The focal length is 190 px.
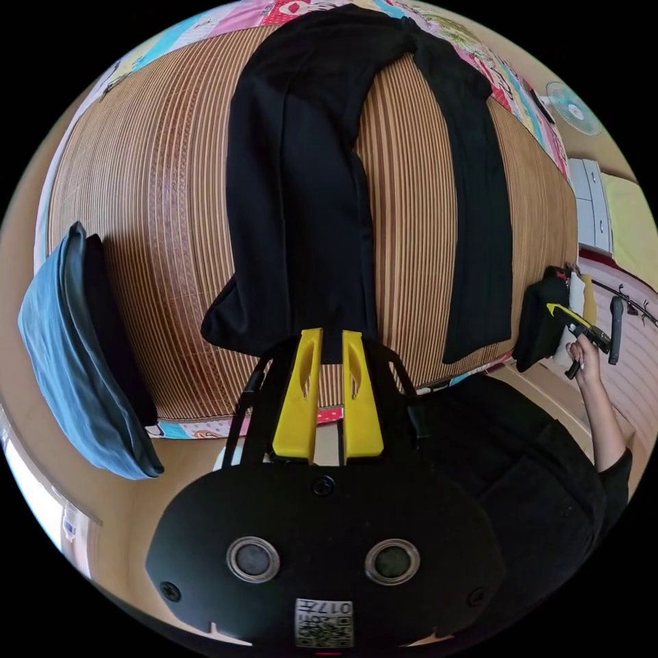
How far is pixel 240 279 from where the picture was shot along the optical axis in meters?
0.270

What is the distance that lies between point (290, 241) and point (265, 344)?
0.603ft

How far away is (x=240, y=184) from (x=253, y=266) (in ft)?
0.442

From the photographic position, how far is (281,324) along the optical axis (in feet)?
1.055

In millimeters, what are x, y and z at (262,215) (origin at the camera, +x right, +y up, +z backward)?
(-103, 177, -243)

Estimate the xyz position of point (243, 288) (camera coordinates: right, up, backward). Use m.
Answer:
(-0.137, 0.072, -0.274)

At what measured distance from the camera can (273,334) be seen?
332 mm

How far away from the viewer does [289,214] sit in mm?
266

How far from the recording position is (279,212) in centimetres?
25.6

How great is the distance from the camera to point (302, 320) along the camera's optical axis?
33.4 centimetres

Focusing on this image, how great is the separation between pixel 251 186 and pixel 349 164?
0.526 feet

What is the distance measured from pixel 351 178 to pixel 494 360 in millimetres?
829

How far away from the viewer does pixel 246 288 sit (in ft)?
0.896

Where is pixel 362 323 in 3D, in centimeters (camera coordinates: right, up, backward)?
(6.1, 2.3, -38.7)

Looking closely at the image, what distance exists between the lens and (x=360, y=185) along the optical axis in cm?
25.9

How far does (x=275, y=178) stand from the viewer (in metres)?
0.233
